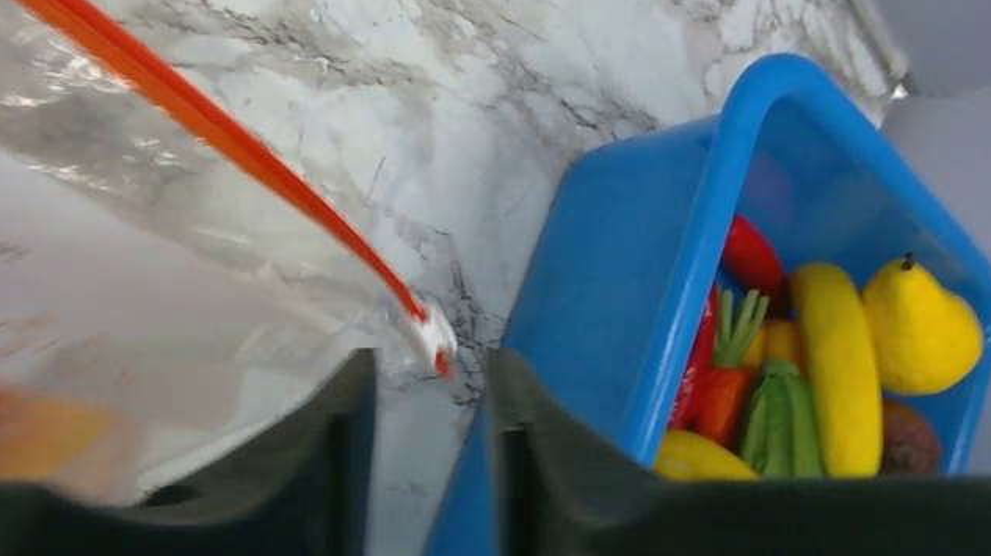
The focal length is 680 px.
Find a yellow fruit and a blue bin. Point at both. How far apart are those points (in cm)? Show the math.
Yellow fruit: at (836, 357), depth ≈ 38.3 cm
Blue bin: at (786, 162), depth ≈ 32.4 cm
Offset in the image plane ≈ 11.6 cm
Depth offset = 38.3 − 32.4 = 5.9 cm
Total distance = √(offset in the image plane² + depth offset²) = √(11.6² + 5.9²) = 13.0 cm
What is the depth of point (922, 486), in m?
0.035
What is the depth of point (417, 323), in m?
0.328
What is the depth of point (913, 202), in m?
0.332
